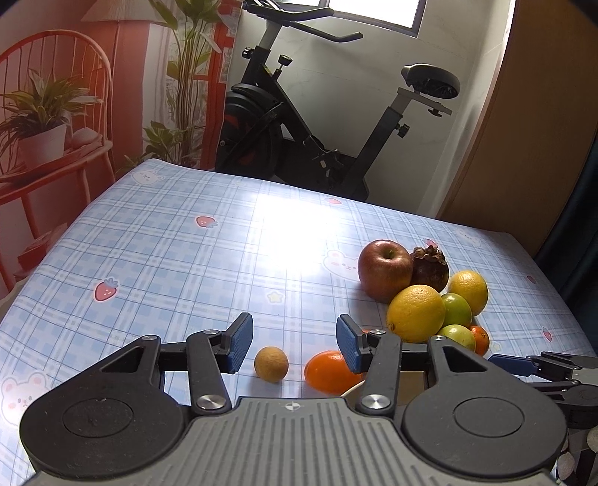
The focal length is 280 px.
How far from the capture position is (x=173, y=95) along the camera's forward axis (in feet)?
2.416

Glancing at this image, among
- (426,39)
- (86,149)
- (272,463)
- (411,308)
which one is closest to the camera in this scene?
(272,463)

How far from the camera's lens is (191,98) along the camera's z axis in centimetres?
80.7

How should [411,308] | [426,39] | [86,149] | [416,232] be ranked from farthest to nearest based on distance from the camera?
[426,39], [86,149], [416,232], [411,308]

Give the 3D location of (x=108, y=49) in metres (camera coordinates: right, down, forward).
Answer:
(-0.464, -0.515, 0.442)

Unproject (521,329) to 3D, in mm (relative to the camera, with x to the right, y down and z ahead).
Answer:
(341, 113, 301)

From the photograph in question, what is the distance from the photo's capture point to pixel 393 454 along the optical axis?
4.2 cm

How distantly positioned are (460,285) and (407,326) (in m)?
0.109

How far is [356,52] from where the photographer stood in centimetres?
97.4

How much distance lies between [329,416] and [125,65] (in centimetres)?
84.7

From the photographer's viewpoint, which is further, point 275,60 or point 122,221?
point 275,60

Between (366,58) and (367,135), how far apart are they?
14.39 inches

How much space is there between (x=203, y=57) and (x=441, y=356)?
1026 millimetres

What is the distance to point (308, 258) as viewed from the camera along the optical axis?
1.102 feet

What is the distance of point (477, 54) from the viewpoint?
0.723m

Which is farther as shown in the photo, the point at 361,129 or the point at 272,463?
the point at 361,129

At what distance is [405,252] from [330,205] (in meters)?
0.199

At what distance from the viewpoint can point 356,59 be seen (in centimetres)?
99.5

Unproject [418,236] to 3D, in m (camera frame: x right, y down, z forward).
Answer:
(0.210, -0.030, 0.437)

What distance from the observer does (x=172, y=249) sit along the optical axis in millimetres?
298

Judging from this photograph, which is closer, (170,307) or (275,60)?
(170,307)

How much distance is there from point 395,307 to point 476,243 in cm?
36.0

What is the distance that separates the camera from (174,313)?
236 mm
